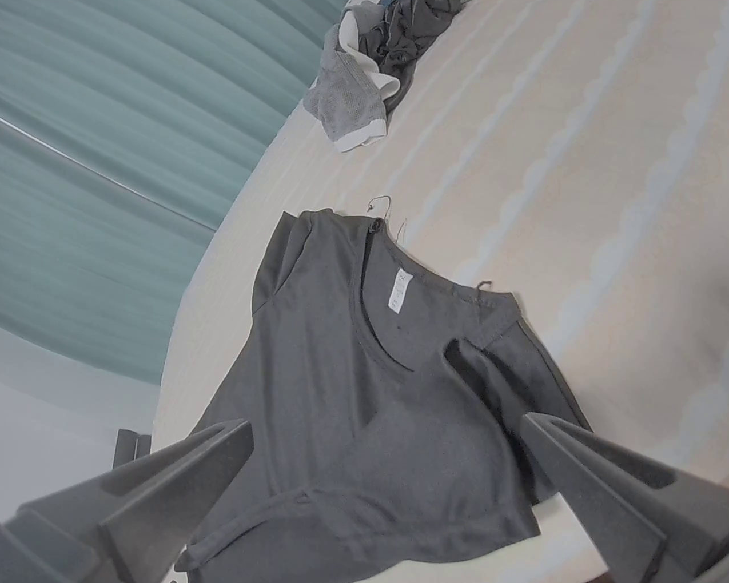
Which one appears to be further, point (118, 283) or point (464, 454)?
point (118, 283)

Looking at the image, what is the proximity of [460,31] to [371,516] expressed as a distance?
56.0cm

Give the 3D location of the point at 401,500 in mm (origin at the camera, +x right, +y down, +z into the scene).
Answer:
(21, 125, 156)

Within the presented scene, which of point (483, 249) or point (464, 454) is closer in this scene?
point (464, 454)

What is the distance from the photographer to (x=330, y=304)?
0.30 meters

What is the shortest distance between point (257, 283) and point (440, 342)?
0.34 m

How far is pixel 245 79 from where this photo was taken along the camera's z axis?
4.097ft

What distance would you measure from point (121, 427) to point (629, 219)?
2.81 meters

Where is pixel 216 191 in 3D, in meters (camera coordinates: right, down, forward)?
(-0.858, -0.565, 1.559)

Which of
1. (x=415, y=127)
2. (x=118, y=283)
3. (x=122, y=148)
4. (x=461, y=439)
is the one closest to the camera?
(x=461, y=439)

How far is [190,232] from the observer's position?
1642 mm

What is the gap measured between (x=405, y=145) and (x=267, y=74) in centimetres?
146.1

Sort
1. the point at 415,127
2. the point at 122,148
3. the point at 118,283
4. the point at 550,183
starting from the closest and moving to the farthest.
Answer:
1. the point at 550,183
2. the point at 415,127
3. the point at 122,148
4. the point at 118,283

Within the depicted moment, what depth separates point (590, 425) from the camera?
105mm

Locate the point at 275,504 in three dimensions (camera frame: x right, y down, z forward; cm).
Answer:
(-8.5, 20.2, 24.2)

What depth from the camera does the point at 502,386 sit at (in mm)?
134

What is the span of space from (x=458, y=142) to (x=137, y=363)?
2782mm

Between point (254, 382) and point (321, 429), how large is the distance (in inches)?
6.55

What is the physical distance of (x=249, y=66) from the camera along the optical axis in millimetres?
1216

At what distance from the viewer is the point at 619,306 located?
11.1 cm

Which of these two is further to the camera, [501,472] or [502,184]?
[502,184]

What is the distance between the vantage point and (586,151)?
0.477 feet

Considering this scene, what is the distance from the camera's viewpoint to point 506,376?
0.454 feet
